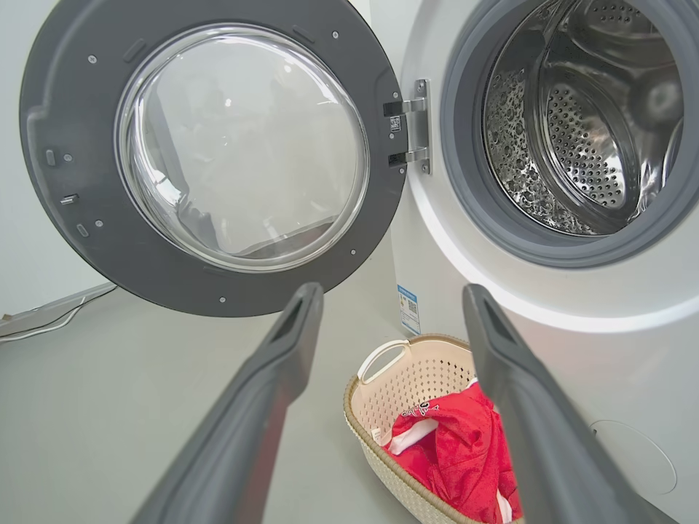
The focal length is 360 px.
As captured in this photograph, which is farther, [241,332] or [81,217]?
[241,332]

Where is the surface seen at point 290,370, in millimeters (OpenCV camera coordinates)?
(-14, 25, 84)

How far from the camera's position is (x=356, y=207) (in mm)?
520

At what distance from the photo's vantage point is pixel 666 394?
1.152 feet

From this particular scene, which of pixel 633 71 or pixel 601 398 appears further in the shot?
pixel 633 71

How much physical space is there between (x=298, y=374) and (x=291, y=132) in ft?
1.367

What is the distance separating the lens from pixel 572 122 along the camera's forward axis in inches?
27.15

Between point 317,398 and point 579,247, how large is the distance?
528mm

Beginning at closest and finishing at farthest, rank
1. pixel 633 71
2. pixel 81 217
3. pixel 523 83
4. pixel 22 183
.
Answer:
pixel 81 217 < pixel 633 71 < pixel 523 83 < pixel 22 183

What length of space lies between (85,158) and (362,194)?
0.317 m

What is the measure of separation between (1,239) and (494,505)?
1.215m

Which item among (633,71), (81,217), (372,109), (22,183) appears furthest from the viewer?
(22,183)

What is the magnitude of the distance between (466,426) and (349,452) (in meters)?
0.226

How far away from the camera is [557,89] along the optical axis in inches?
27.52

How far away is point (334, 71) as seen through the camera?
0.460 meters

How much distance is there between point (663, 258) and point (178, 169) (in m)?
0.522

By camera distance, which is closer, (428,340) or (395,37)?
(395,37)

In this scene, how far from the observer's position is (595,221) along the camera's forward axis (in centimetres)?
69.2

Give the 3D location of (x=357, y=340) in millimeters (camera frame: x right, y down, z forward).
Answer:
(17, 181, 834)

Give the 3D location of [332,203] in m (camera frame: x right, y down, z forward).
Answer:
(-0.025, -0.085, 0.517)

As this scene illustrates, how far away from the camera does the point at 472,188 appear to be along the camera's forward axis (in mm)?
528

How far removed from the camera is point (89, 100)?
0.382m

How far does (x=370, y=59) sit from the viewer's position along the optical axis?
0.474 m
